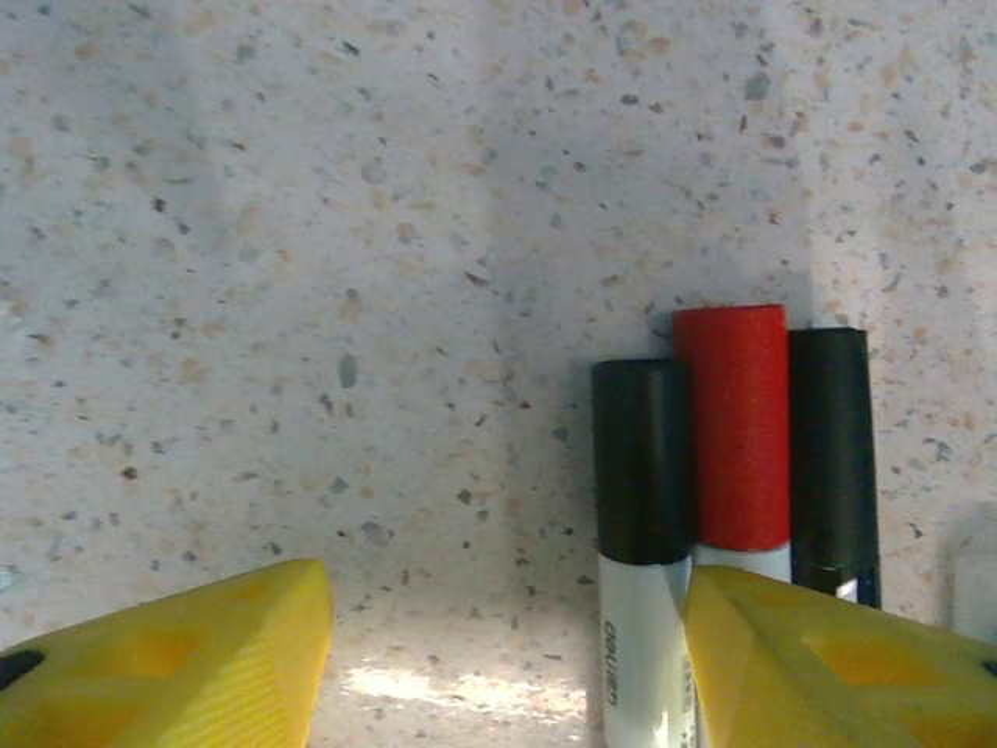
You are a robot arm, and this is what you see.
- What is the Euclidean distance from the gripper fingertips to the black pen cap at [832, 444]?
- It's 5.6 centimetres.
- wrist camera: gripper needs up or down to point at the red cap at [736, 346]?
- Go up.
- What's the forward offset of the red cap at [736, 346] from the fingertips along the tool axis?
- About 1.7 centimetres along the axis.
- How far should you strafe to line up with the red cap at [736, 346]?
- 3.4 centimetres right to line up with the red cap at [736, 346].
